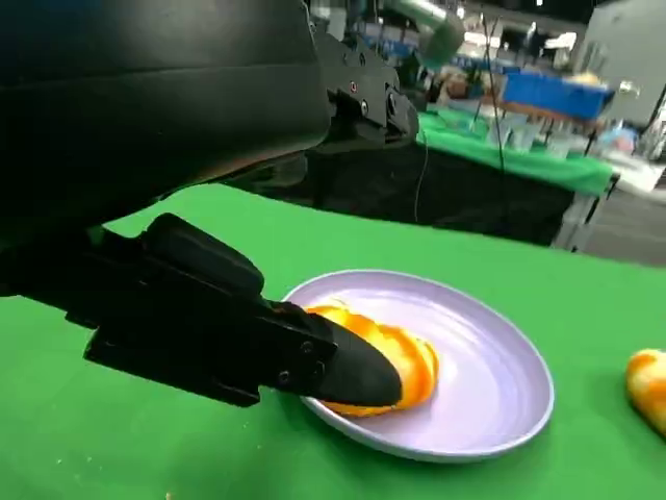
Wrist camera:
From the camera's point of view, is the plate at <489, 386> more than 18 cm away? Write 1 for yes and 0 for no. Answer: 1
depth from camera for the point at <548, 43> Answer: 477.6 cm
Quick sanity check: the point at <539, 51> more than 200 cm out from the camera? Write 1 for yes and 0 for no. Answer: 1
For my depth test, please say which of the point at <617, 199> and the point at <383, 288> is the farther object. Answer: the point at <617, 199>
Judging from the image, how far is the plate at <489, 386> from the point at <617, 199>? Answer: 103.3 cm
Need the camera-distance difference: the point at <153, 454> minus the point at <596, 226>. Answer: -89.6 cm
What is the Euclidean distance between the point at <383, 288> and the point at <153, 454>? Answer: 22.1 cm
